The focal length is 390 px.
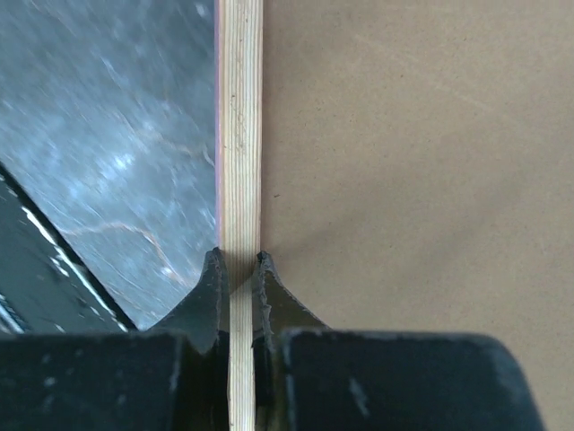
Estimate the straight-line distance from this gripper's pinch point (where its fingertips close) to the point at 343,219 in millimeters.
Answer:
60

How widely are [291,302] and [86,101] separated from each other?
8.08 inches

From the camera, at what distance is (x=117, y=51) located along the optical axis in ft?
0.737

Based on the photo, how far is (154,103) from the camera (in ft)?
0.756

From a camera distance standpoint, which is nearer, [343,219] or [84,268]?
[343,219]

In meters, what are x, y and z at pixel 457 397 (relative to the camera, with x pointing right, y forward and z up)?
(0.013, 0.032, -0.014)

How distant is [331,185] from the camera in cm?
18.4

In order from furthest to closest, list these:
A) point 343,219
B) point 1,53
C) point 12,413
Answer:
1. point 1,53
2. point 343,219
3. point 12,413

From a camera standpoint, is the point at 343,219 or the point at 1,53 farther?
the point at 1,53

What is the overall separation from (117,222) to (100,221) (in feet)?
0.040

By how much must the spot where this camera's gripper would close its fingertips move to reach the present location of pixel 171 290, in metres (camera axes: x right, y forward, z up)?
(-0.060, 0.103, -0.033)

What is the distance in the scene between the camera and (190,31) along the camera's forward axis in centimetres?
22.4

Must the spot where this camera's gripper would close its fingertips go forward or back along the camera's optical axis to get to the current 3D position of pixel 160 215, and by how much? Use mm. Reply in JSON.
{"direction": "forward", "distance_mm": 94}

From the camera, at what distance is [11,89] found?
22.7 cm

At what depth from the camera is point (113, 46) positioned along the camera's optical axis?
0.224 m

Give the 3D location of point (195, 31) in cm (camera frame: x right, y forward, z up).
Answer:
(-5.4, 22.4, 10.8)

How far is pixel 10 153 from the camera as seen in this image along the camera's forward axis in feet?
0.766

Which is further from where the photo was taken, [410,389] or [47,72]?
[47,72]

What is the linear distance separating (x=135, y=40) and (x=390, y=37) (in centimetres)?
14.8

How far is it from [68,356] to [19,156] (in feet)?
0.855

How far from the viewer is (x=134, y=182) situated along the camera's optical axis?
239 mm

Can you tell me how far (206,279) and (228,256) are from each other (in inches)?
0.85

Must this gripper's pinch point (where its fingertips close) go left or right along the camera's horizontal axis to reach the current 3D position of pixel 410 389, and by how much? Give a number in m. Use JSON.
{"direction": "right", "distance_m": 0.026}

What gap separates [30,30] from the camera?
0.724ft

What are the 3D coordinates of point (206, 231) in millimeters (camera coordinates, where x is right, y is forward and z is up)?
(-52, 245, -10)

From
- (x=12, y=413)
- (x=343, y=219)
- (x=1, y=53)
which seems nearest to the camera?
(x=12, y=413)
